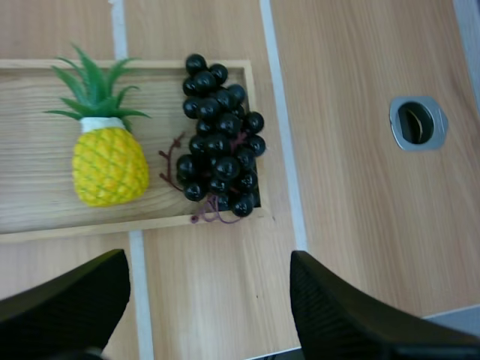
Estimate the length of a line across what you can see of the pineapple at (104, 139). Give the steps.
Physical span ≈ 12.7 cm
Opposite edges: (77, 47), (123, 203)
Span in pixels = sqrt((123 - 77)^2 + (203 - 47)^2) = 163 px
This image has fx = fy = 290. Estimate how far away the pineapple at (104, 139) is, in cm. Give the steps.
Depth = focal length * physical span / span in pixels = 290 * 12.7 / 163 = 22.6 cm
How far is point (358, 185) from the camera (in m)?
0.332
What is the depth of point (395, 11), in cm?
37.6
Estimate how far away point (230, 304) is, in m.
0.286
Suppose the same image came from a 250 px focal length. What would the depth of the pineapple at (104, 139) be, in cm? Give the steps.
Depth = focal length * physical span / span in pixels = 250 * 12.7 / 163 = 19.5 cm
